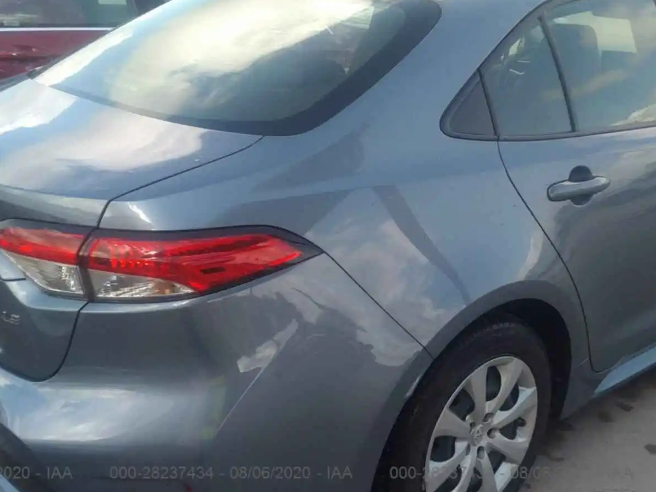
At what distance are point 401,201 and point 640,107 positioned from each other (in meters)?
1.16

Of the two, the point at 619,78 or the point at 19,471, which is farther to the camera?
the point at 619,78

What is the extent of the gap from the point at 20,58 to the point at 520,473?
3306 mm

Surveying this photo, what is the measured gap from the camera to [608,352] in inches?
107

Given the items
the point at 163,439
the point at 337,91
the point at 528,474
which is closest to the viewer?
the point at 163,439

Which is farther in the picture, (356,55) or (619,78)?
(619,78)

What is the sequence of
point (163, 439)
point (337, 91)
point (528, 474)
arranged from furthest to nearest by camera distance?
point (528, 474), point (337, 91), point (163, 439)

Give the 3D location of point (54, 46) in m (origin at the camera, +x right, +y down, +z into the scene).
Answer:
(-1.45, -1.06, 4.58)

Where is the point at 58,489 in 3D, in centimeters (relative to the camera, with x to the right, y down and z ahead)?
(-59, 54, 187)

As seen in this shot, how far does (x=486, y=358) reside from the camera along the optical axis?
2.27 meters

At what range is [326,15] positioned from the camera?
2.50 meters

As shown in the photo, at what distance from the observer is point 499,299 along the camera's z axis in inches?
86.4

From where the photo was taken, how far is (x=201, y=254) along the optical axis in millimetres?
1767

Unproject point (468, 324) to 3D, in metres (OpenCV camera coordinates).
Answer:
(0.36, 0.20, 2.14)

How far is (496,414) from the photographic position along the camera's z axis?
2.42 metres

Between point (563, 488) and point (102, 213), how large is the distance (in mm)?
1819

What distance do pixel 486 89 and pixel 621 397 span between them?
1619 millimetres

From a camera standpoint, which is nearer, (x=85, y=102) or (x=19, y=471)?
(x=19, y=471)

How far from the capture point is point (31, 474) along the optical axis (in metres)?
1.88

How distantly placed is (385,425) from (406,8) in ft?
3.86

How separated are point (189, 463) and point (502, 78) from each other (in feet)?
4.38

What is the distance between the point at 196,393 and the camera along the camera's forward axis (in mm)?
1800

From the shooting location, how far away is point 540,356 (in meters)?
2.47
